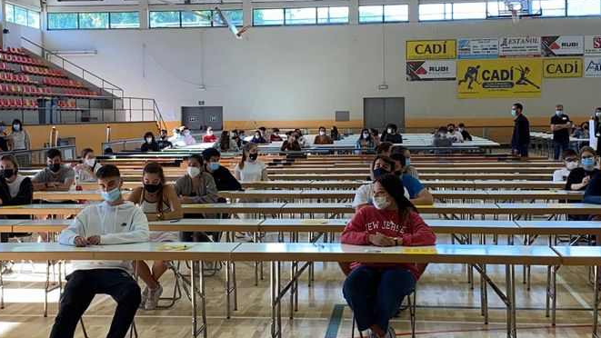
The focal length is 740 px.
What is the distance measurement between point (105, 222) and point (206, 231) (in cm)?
76

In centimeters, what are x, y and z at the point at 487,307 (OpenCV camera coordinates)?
(146, 108, 583)

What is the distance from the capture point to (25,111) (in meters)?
19.2

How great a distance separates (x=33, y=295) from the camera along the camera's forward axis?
657 centimetres

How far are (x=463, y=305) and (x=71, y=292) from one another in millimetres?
3143

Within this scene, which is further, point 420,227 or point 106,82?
point 106,82

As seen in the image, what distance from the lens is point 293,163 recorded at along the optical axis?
13.0 meters

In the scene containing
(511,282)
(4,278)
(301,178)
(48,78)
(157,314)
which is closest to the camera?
(511,282)

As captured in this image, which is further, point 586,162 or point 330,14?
point 330,14

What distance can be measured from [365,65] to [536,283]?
21.6 m

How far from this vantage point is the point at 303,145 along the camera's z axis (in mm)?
19102

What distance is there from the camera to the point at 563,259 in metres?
4.18

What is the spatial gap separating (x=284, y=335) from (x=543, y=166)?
7415 mm

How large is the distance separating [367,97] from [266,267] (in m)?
20.7

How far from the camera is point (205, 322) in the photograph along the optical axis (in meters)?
4.75

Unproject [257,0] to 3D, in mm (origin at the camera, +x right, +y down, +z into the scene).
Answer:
(-1648, -6483, 28105)

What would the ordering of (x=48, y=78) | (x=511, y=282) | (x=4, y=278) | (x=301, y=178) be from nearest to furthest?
1. (x=511, y=282)
2. (x=4, y=278)
3. (x=301, y=178)
4. (x=48, y=78)

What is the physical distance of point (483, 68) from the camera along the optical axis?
27.5 meters

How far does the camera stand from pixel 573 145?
18552 mm

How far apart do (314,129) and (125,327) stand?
2333cm

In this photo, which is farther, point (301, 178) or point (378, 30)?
point (378, 30)

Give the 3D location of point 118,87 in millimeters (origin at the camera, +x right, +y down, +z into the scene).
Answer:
(-7150, -3198, 28610)

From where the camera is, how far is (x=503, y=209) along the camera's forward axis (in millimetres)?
6055
